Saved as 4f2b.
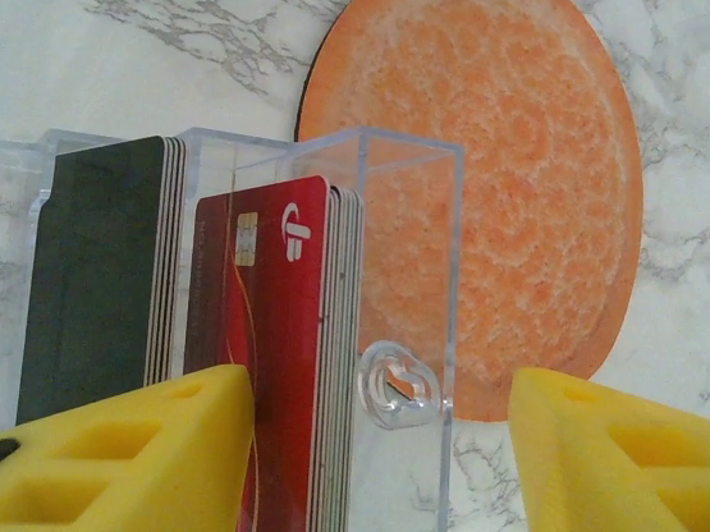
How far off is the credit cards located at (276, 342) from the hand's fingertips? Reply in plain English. The distance from the fingertips to the credit cards located at (276, 342) is 0.9 inches.
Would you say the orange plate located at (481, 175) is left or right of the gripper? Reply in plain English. With respect to the fingers, the orange plate located at (481, 175) is located on the right.
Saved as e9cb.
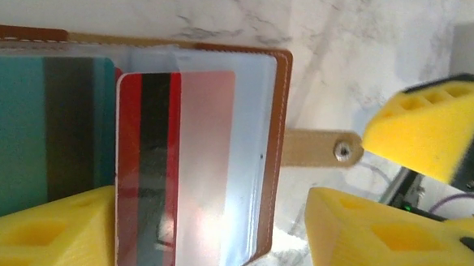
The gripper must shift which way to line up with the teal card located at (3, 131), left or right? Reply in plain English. The teal card located at (3, 131) is positioned to the gripper's left.
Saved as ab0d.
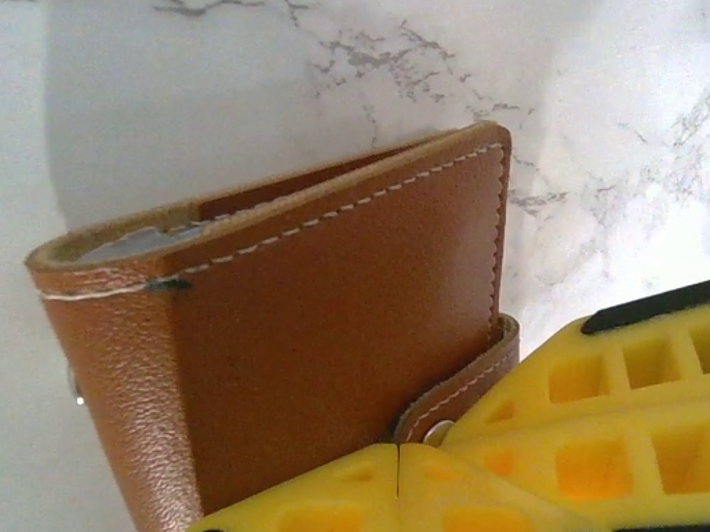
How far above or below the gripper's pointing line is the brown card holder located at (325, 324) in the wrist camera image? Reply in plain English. The up/down move of the end effector in its own frame that lines it up with the brown card holder located at (325, 324) is 1.4 inches up.
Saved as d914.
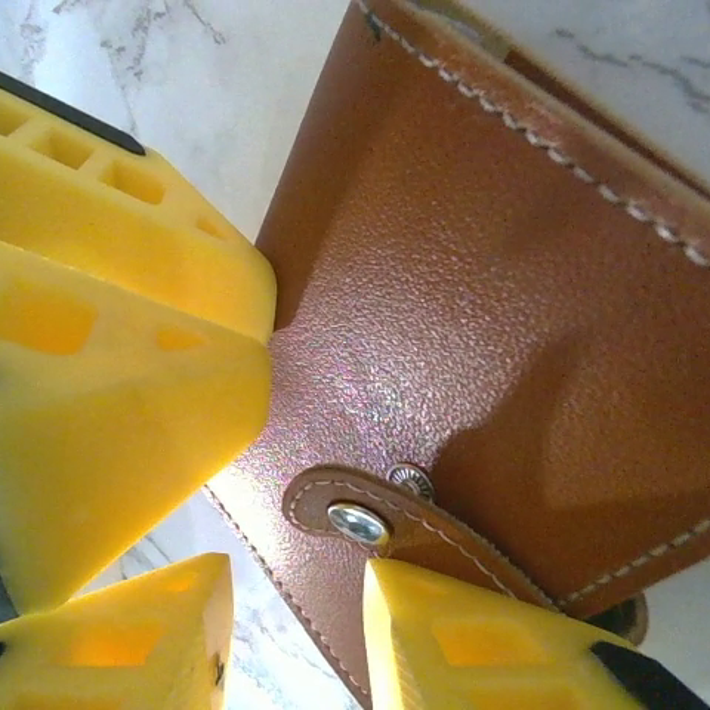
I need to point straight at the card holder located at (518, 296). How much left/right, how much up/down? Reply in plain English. Aiming the tool tip at the card holder located at (518, 296) without moving forward requires 1.0 inches right and 2.0 inches up.
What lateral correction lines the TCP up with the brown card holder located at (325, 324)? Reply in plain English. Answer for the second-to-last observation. The arm's lateral step to align the jaws with the brown card holder located at (325, 324) is 0.4 inches left.
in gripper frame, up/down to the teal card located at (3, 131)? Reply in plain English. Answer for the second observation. According to the wrist camera, the teal card located at (3, 131) sits relative to the claw's center line at 1.3 inches up.
